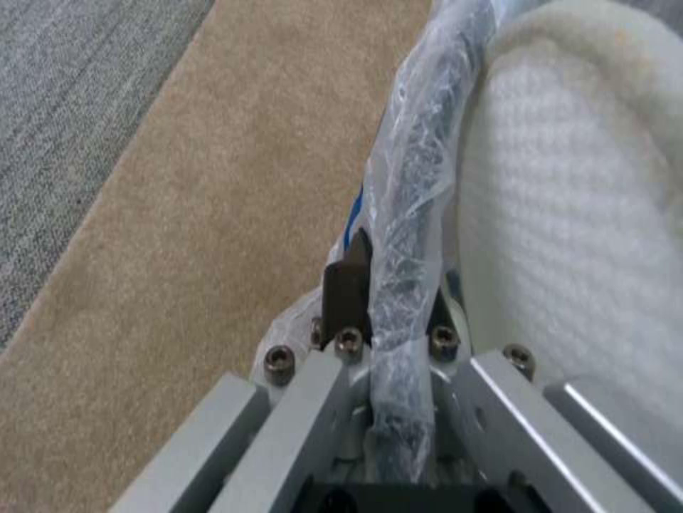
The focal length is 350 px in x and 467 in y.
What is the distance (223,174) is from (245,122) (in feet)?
0.219

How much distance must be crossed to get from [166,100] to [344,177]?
236 mm

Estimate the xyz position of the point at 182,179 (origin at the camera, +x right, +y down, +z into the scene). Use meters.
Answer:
(-0.181, -0.068, 0.390)

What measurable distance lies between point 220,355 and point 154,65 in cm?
31.9

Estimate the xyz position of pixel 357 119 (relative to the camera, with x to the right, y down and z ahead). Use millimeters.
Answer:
(21, -142, 470)

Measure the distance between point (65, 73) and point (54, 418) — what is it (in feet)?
1.072

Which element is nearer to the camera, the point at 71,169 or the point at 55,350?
the point at 55,350

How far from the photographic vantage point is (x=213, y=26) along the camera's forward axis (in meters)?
0.491

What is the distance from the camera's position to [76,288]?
1.071 feet

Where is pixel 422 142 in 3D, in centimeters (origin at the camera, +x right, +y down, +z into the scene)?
(2.4, -2.6, 10.4)

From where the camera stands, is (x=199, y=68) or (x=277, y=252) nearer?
(x=277, y=252)

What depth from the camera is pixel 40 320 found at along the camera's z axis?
1.019 ft

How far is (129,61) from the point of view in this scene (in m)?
0.450

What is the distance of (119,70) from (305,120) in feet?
0.805

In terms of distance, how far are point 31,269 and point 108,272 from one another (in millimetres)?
75

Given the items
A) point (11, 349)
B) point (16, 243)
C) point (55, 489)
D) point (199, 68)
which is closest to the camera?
point (55, 489)

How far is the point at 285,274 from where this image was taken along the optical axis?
1.209 feet

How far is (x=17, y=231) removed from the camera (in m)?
0.346

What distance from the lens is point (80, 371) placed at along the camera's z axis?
30.2 centimetres

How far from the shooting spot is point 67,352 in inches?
12.03

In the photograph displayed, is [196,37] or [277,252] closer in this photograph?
[277,252]

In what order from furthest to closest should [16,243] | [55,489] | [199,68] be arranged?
1. [199,68]
2. [16,243]
3. [55,489]

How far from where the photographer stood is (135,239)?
1.163 feet
